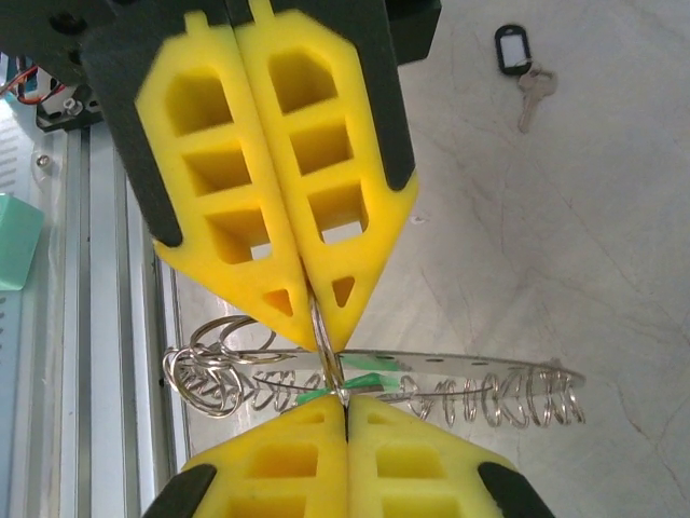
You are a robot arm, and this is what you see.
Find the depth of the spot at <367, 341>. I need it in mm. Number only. 248
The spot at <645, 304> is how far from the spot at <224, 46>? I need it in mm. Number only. 255
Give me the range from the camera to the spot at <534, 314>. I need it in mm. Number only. 239
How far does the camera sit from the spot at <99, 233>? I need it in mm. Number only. 302
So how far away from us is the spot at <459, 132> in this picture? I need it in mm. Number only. 287
